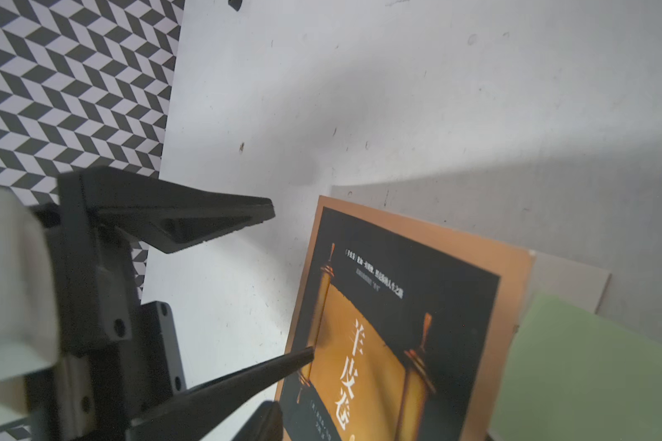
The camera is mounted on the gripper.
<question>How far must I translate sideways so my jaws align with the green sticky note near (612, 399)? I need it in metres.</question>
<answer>Estimate: 0.091 m right.</answer>
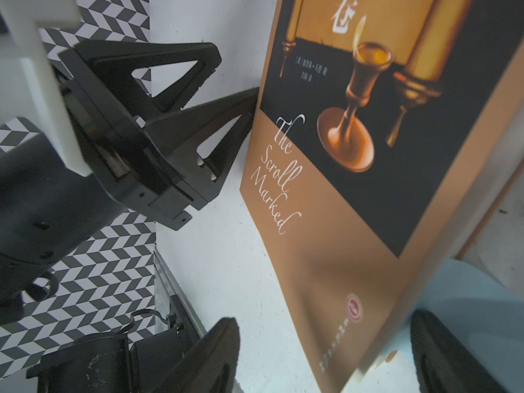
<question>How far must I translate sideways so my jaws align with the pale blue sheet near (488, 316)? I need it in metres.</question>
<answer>Estimate: 0.062 m right.</answer>
